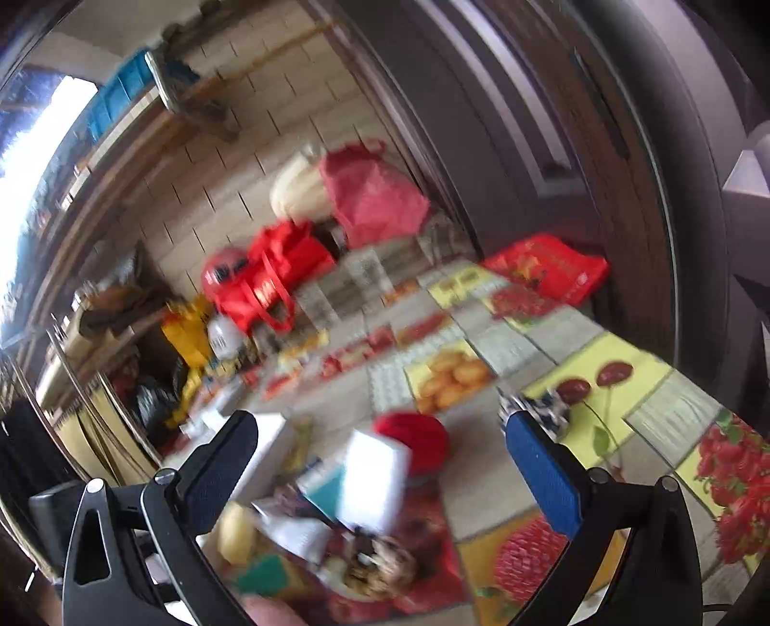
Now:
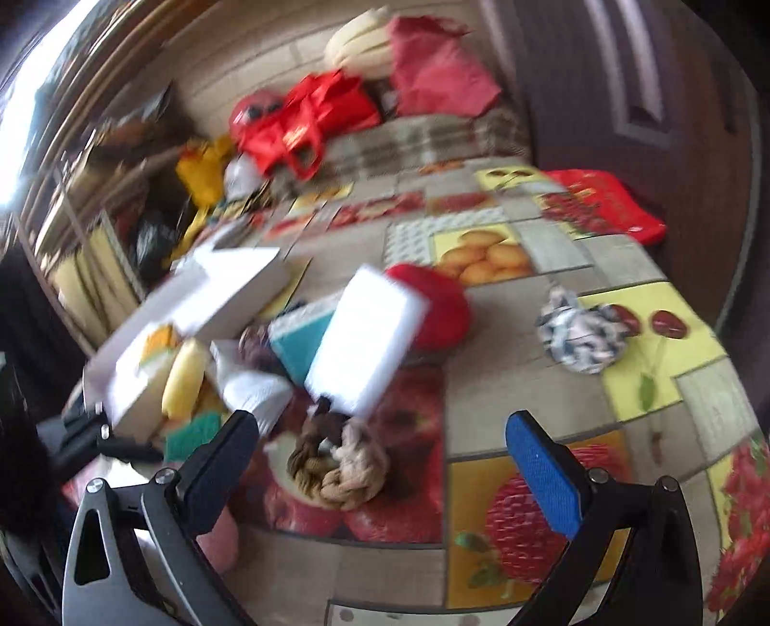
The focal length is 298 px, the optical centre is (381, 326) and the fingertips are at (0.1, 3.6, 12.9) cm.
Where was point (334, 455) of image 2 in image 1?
[372, 562]
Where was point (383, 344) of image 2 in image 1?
[387, 483]
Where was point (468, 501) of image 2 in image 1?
[479, 566]
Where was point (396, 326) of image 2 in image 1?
[393, 469]
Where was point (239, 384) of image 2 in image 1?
[286, 530]
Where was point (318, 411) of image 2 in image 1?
[353, 537]
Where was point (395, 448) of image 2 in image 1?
[416, 548]
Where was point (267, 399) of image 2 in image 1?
[314, 539]
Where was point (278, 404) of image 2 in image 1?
[322, 540]
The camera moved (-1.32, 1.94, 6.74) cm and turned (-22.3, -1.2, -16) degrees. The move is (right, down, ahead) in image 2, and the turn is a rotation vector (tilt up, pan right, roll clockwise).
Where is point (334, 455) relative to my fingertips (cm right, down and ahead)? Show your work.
Match in image 1: (372, 562)
Lens distortion: too large to triangulate
Depth by eye ≈ 13.6 cm
Right of the camera ≈ -2.4 cm
Down from the camera ≈ 6.4 cm
From the fingertips = (right, down, depth) − fingertips = (-2.4, 6.4, 13.6) − (0.1, 3.6, 12.9) = (-2.5, 2.8, 0.7) cm
Between the fingers? no
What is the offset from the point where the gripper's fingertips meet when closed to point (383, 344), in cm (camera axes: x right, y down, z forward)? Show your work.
Match in image 1: (387, 483)
Lens distortion: too large to triangulate
Depth by eye ≈ 15.3 cm
Right of the camera = (x − centre x) × depth / focal length = (383 − 381) × 15.3 / 298 = 0.1 cm
Down from the camera = (y − centre y) × depth / focal length = (344 − 326) × 15.3 / 298 = 0.9 cm
From the fingertips = (right, down, depth) − fingertips = (0.1, 0.9, 15.3) − (0.1, 3.6, 12.9) = (0.0, -2.7, 2.4) cm
Between the fingers? no
